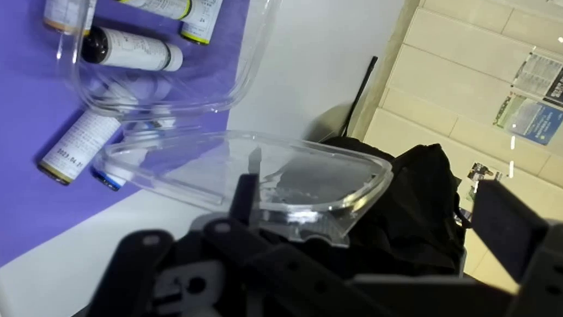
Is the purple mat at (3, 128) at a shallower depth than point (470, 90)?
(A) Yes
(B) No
(A) Yes
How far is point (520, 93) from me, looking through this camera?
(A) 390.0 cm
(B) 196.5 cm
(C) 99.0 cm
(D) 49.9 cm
(A) 390.0 cm
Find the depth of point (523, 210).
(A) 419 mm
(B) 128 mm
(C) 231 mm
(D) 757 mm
(B) 128 mm
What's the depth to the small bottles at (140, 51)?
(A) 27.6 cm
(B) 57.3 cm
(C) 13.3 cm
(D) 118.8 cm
(A) 27.6 cm
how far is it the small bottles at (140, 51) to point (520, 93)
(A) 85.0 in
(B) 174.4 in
(B) 174.4 in
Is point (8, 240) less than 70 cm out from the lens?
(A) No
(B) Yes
(B) Yes
